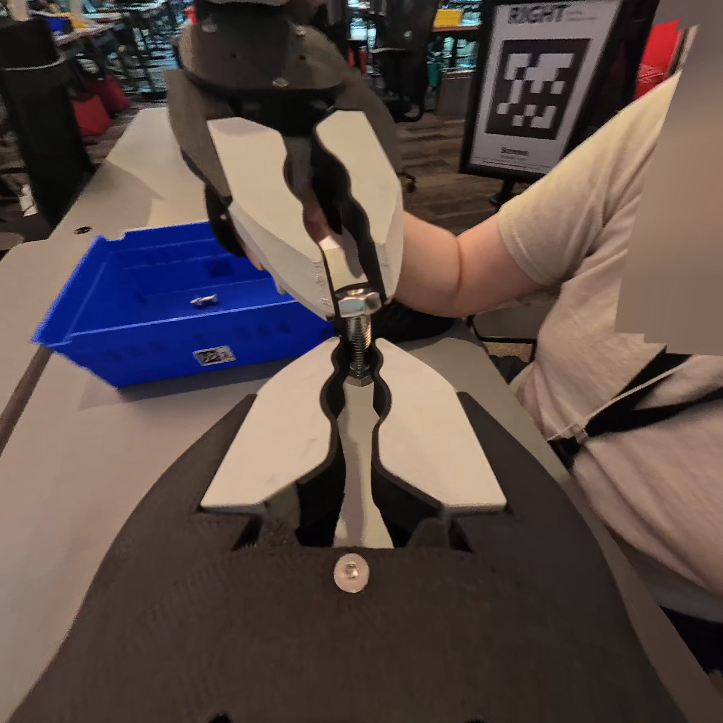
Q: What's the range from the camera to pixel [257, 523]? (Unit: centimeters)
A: 6 cm.
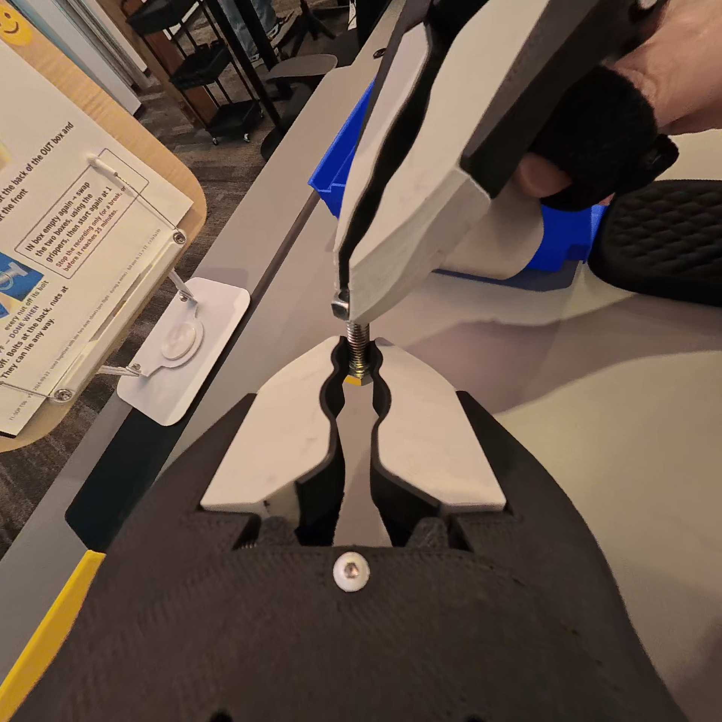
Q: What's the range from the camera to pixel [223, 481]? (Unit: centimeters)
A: 7 cm.
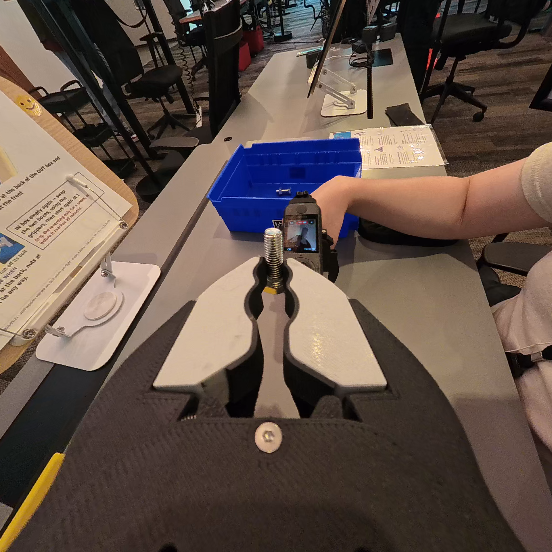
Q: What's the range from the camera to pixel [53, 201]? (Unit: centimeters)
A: 32 cm.
